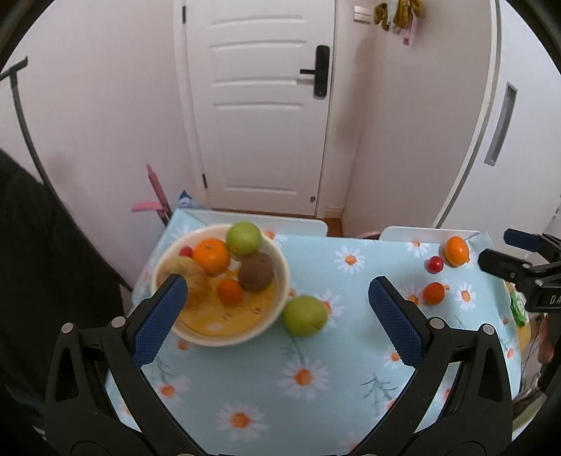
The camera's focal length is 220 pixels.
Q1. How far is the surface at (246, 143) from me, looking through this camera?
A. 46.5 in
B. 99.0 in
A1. A.

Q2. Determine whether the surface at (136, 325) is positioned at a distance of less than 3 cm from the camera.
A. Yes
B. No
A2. B.

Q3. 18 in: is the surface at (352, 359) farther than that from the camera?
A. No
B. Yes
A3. A.

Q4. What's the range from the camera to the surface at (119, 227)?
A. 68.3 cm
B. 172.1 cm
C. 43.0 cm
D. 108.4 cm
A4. A.

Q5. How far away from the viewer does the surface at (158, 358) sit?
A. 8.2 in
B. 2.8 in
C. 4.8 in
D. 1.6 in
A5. A.

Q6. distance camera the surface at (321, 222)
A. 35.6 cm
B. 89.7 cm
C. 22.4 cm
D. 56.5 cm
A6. A.

